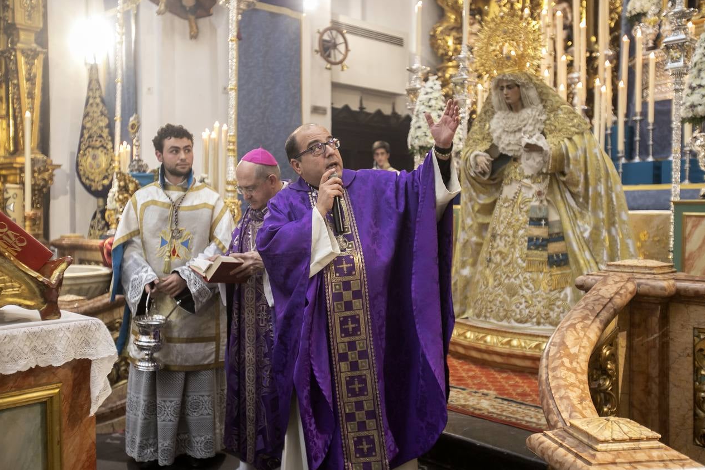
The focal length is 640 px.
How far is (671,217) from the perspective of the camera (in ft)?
15.2

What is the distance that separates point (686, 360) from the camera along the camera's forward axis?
9.19 ft

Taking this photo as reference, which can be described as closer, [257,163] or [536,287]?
[257,163]

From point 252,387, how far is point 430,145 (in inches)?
130

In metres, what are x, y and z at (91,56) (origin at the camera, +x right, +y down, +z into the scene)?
(-3.38, -2.32, 8.29)

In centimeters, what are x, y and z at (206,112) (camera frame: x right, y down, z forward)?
(-185, -155, 814)

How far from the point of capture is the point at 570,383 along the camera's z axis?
1.92 metres

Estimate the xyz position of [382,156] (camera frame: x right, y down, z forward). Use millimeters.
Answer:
(355, -930, 7575)

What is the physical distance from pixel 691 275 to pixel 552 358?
1.16 metres

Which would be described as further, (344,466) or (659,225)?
(659,225)

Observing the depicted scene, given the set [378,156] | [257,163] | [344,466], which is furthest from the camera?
[378,156]

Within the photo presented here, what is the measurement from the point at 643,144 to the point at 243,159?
637cm

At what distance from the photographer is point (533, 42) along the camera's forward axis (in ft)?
18.3

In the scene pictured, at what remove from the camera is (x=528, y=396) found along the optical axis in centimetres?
432

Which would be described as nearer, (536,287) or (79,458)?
(79,458)

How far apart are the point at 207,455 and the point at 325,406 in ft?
4.79

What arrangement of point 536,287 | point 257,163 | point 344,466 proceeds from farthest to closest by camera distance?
point 536,287
point 257,163
point 344,466

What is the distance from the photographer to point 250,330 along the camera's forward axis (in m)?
3.43

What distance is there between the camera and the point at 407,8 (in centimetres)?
1198

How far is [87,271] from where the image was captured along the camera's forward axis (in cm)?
521

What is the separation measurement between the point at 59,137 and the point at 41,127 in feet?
0.89

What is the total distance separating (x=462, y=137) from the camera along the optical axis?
20.0 feet

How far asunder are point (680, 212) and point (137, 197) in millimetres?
3328
